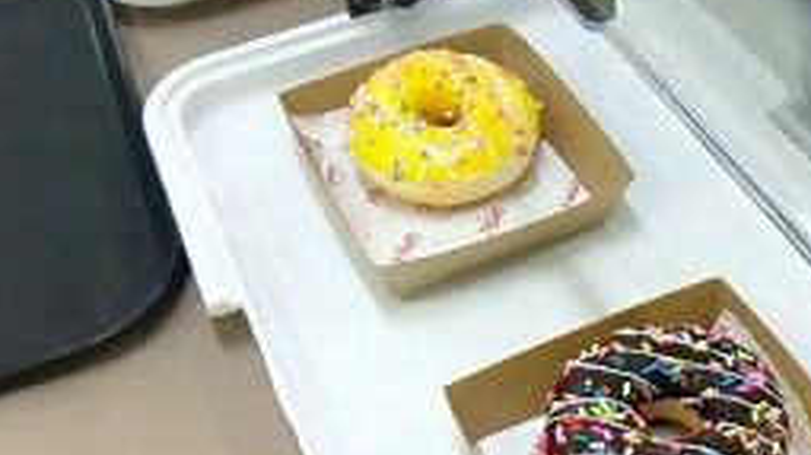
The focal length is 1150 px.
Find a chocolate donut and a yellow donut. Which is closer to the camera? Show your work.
Chocolate donut: at (669, 424), depth ≈ 41.4 cm
Yellow donut: at (443, 122), depth ≈ 56.9 cm
Comparison: 41.4 < 56.9
Closer: chocolate donut
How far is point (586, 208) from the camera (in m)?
0.521
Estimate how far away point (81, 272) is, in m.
0.537
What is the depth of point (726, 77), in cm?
34.1
